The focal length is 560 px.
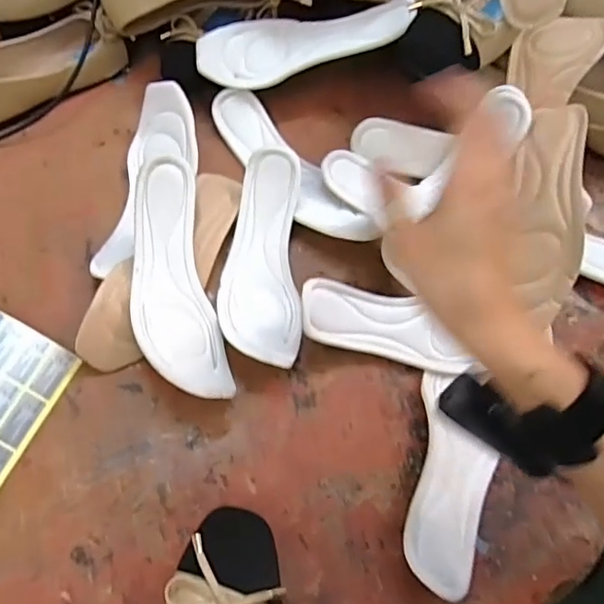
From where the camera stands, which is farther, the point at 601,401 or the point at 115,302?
the point at 115,302

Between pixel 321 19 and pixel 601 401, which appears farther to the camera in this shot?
pixel 321 19

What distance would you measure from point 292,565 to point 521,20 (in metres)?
0.488

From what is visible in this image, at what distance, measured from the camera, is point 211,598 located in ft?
1.185

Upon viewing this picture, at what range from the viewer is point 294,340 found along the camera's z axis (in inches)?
18.65

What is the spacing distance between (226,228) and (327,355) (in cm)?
14.4

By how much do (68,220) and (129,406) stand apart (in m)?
0.185

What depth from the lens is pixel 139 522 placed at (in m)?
0.413

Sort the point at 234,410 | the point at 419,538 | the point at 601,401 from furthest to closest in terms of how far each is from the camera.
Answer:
1. the point at 234,410
2. the point at 419,538
3. the point at 601,401

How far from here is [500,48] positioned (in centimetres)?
51.7

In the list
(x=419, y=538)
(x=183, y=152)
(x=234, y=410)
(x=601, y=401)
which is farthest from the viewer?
(x=183, y=152)

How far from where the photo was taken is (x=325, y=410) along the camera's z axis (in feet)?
1.548

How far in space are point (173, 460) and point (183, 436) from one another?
1.9cm

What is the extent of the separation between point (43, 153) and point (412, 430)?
42.4 centimetres

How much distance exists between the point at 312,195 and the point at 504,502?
11.77 inches

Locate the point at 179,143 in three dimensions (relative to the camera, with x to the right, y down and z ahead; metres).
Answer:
(-0.119, -0.153, 0.523)

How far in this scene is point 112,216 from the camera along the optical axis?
1.663ft

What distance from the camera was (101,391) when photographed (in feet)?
1.451

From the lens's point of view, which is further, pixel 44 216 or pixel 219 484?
pixel 44 216

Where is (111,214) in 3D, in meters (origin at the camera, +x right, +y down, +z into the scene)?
(-0.180, -0.083, 0.507)

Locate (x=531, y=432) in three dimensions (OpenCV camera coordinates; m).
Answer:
(0.123, 0.070, 0.332)

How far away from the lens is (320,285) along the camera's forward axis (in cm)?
45.6

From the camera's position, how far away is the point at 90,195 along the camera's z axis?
0.508 metres
